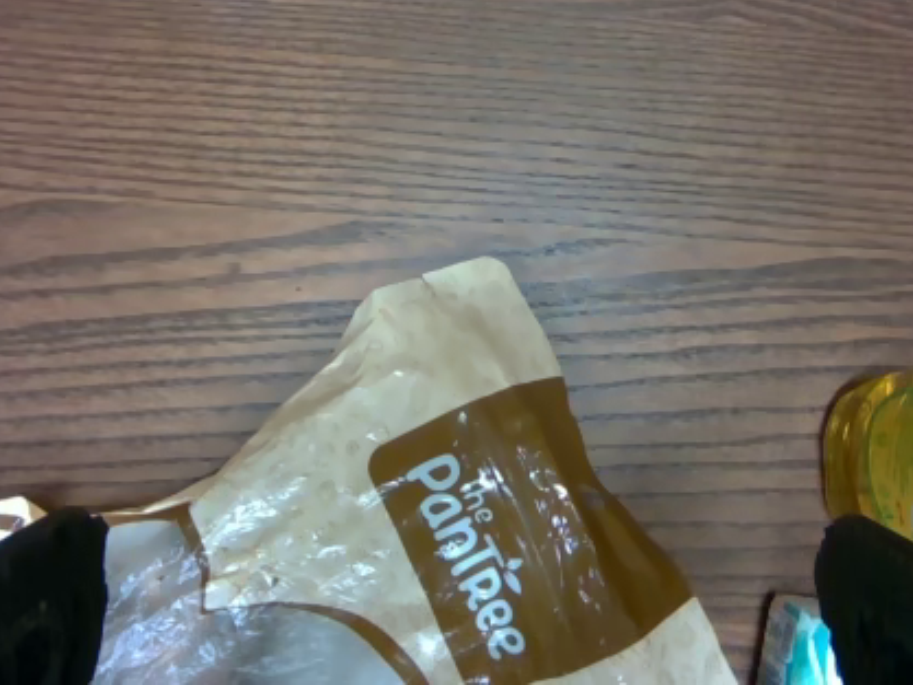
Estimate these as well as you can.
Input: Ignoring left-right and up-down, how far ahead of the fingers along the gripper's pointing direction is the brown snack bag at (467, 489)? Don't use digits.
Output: Seven centimetres
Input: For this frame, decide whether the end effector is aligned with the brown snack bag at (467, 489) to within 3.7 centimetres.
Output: No
